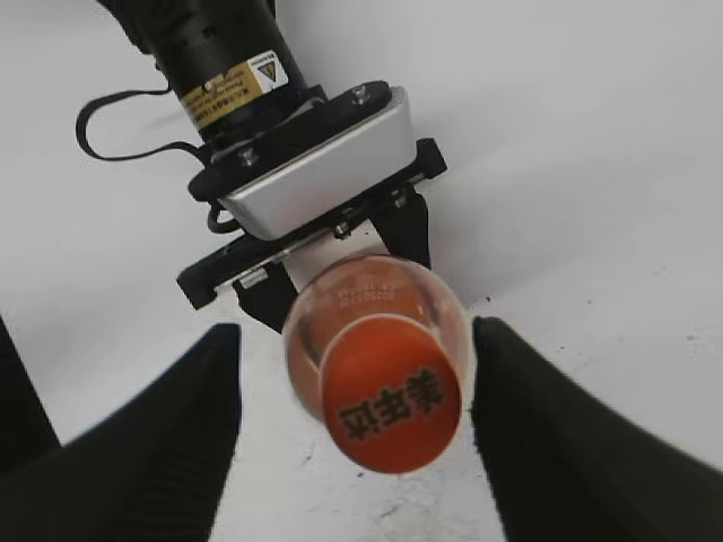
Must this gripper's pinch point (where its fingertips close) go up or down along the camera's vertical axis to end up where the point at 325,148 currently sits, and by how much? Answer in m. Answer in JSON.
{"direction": "up", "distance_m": 0.060}

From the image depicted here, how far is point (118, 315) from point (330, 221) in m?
0.176

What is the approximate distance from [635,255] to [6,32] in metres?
0.421

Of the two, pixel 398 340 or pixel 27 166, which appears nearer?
pixel 398 340

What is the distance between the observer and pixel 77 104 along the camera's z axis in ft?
1.154

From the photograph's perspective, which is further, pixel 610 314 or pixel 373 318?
pixel 610 314

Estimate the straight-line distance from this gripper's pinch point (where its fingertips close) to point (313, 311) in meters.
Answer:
0.042

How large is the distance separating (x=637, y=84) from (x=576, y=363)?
0.180 m

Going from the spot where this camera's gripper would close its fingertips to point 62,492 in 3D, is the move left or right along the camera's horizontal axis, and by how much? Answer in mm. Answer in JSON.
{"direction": "left", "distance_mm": 34}

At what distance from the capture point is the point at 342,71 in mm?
353

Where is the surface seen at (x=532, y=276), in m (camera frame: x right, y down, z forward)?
(0.107, 0.017, 0.352)

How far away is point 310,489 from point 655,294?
0.820 ft

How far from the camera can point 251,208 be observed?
0.618 ft

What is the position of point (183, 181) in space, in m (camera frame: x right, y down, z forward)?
(-0.114, -0.043, 0.352)

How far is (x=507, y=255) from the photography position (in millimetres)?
352

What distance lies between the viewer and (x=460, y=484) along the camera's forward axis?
0.351 m

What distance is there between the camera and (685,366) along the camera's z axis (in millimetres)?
351

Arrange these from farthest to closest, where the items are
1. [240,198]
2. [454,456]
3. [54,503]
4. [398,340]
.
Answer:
[454,456], [240,198], [398,340], [54,503]

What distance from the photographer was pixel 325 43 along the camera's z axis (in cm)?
35.3

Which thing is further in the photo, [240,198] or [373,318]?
[240,198]

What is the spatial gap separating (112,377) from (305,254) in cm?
14.4

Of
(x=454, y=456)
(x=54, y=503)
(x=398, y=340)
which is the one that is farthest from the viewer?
(x=454, y=456)

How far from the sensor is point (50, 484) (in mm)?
67

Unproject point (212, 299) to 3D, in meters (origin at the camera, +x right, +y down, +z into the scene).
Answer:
(-0.075, 0.025, 0.277)

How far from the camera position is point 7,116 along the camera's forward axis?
352 mm

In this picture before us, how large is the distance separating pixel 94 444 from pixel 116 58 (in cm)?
33.4

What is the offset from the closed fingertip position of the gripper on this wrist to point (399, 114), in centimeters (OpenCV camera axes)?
(1.3, -7.2, 7.0)
